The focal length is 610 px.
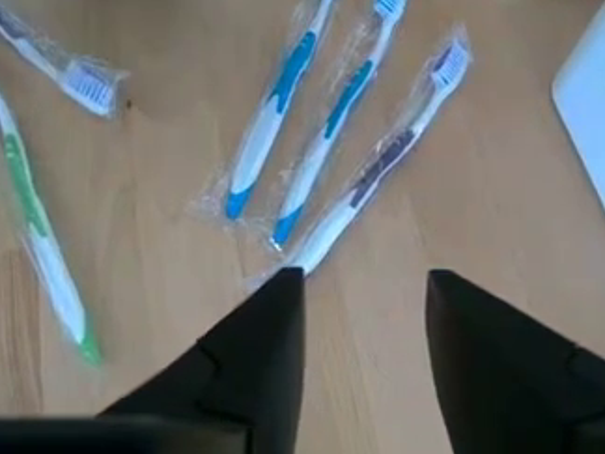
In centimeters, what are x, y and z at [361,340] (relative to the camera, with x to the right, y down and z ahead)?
(2.8, 5.4, 29.5)

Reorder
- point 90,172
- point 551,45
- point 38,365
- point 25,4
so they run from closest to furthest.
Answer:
point 38,365, point 90,172, point 25,4, point 551,45

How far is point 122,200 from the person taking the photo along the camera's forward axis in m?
0.302

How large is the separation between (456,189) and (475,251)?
36mm

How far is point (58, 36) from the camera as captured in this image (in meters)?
0.328

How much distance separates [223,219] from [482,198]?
0.462 feet

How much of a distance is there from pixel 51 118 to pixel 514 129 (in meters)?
0.255

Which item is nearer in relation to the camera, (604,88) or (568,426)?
(568,426)

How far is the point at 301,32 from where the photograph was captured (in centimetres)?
35.1

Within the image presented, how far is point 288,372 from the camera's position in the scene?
81 mm

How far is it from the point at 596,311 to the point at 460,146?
0.113 m

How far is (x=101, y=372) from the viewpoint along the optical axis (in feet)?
0.900

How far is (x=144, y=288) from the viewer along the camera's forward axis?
11.37 inches

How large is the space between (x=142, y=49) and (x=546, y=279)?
251mm

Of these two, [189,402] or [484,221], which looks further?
[484,221]

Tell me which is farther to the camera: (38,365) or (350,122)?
(350,122)

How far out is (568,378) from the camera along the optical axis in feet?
0.223

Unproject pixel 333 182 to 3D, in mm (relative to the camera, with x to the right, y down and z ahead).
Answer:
(16, -24, 320)

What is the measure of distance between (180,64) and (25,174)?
0.100 meters

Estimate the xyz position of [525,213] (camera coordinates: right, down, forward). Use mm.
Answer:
(123, -7, 330)

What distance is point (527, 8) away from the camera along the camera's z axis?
380 mm

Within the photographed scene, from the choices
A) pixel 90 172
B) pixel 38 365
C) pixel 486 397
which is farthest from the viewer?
pixel 90 172

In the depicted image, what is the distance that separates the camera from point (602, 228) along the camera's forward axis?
334 millimetres
